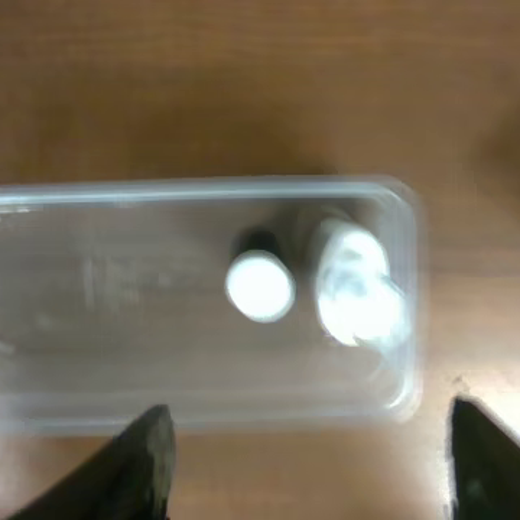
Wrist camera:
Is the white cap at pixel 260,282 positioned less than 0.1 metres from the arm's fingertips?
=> No.
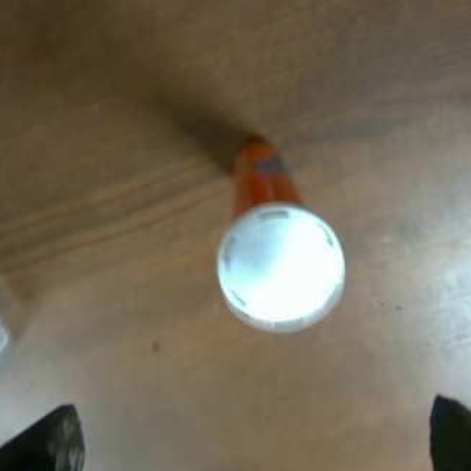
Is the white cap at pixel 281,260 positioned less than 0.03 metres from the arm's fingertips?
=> No.
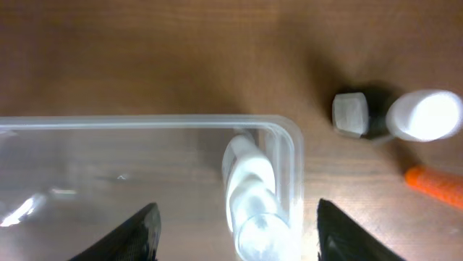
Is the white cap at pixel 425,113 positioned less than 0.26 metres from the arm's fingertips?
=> Yes.
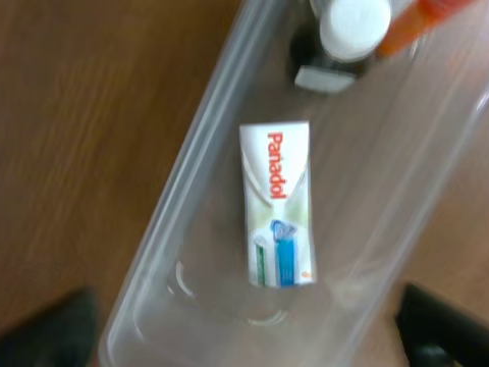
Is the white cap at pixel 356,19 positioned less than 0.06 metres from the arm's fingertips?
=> No.
